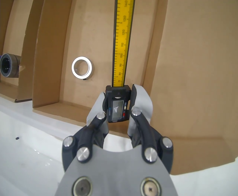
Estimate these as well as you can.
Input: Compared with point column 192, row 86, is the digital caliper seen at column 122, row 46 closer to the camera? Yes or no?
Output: Yes.
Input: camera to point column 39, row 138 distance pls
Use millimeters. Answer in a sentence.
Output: From the viewpoint of this photo, point column 39, row 138 is 250 mm away.
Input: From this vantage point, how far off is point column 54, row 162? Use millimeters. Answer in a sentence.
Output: Relative to the camera, point column 54, row 162 sits at a depth of 250 mm.
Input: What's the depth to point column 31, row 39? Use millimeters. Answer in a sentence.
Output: Point column 31, row 39 is at a depth of 167 mm.
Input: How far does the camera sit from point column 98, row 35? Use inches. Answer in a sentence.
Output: The distance between the lens and point column 98, row 35 is 7.7 in.
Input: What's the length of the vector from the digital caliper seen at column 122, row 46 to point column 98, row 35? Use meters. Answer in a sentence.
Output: The digital caliper seen at column 122, row 46 and point column 98, row 35 sit about 0.145 m from each other.
